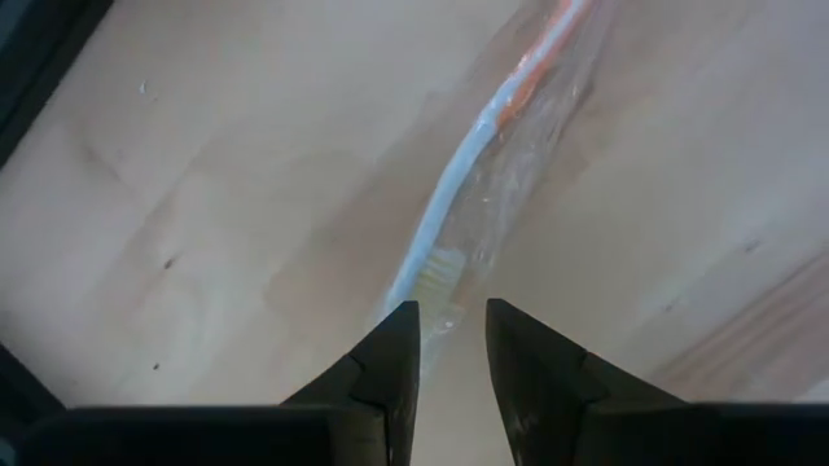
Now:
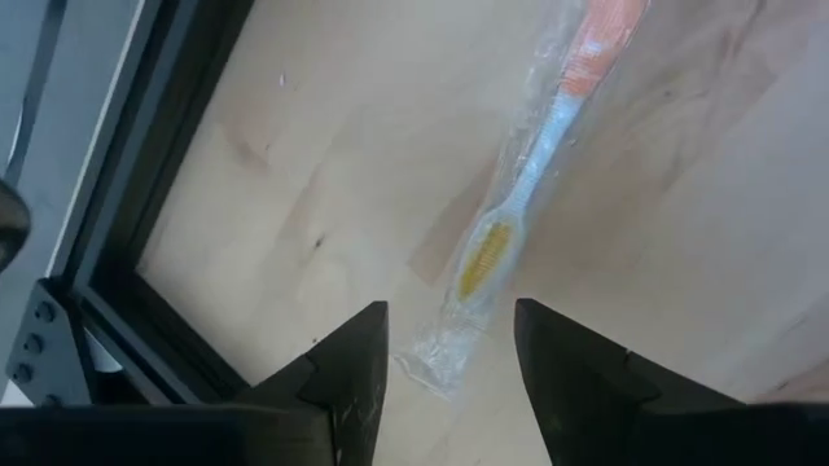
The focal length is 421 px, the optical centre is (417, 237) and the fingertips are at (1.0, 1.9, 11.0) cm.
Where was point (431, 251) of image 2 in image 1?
[288, 282]
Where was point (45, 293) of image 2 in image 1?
out of view
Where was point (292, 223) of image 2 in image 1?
[140, 240]
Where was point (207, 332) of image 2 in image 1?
[25, 354]
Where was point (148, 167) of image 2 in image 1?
out of view
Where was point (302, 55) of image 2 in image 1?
[167, 66]
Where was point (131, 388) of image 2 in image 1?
out of view
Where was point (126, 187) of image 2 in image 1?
out of view
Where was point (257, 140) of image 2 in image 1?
[107, 147]
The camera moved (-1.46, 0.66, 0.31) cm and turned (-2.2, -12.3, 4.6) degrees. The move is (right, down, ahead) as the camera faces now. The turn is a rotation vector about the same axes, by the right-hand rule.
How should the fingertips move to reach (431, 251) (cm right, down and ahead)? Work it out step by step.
In image 1: (288, 282)
Lens distortion: small
Corrected for the turn = (288, 282) rotated by (2.2, 12.3, -4.6) degrees = (385, 270)
Shift in x = 385 − 431 = -46 px
Pixels from centre = 385 − 417 = -32 px
Depth = (focal length × move right − pixels from centre × move ahead) / shift = (421 × (-1.46) − (-32) × 0.31) / (-46) = (-614.66 − (-9.92)) / (-46) = -604.74 / (-46) = 13.1 cm
Right of the camera = (x − centre x) × depth / focal length = (431 − 417) × 13.1 / 421 = 0.4 cm
Down from the camera = (y − centre y) × depth / focal length = (251 − 237) × 13.1 / 421 = 0.4 cm
Offset = (right, down, depth) − fingertips = (0.4, 0.4, 13.1) − (1.0, 1.9, 11.0) = (-0.6, -1.5, 2.1) cm
Would the fingertips close on that exact spot? no
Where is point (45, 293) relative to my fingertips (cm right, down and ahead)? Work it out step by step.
In image 1: out of view, so can't triangulate
Depth ≈ 16.8 cm
Right of the camera ≈ -15.0 cm
Down from the camera ≈ 2.3 cm
Offset = (right, down, depth) − fingertips = (-15.0, 2.3, 16.8) − (1.0, 1.9, 11.0) = (-16.0, 0.4, 5.8) cm
Would the fingertips close on that exact spot? no
